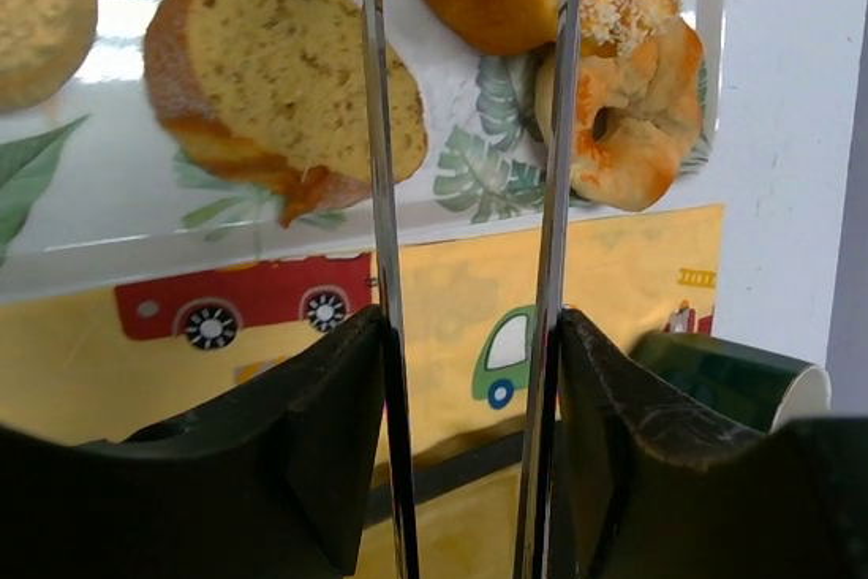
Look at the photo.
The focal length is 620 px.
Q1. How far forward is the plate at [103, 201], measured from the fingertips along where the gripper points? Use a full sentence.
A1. Ignoring sideways offset, the plate at [103, 201] is ahead of the fingertips along the gripper's axis by 6.2 cm.

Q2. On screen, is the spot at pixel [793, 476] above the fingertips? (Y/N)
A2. N.

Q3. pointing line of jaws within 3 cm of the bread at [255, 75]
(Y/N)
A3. N.

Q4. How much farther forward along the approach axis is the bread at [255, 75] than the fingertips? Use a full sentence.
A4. Along the gripper's pointing direction, the bread at [255, 75] lies ahead of the fingertips by 9.6 cm.

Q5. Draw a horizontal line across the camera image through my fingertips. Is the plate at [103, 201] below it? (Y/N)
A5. N.

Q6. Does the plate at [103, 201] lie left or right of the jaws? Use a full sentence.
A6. Relative to my fingers, the plate at [103, 201] is on my left.

